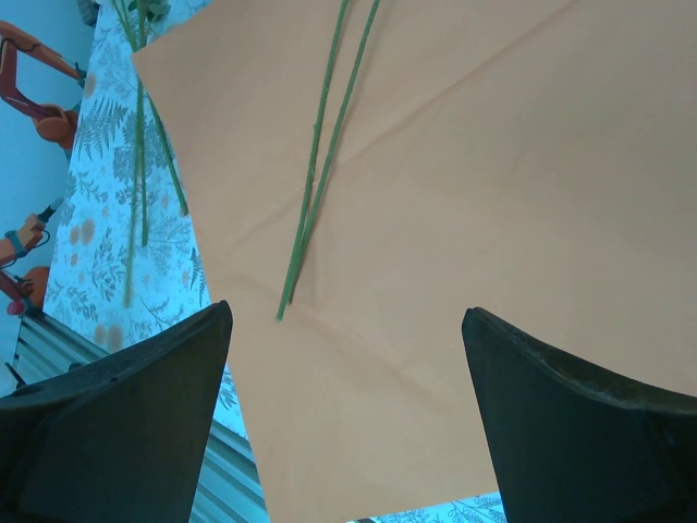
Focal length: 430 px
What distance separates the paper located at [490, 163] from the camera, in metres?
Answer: 0.309 m.
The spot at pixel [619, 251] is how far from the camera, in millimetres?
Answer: 260 mm.
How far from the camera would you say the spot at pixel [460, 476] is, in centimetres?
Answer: 30.0 cm.
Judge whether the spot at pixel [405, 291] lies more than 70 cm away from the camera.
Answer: No.
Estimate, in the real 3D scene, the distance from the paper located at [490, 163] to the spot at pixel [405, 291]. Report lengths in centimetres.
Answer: 11.4 cm.
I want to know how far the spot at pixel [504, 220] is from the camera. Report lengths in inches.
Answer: 11.8 in.
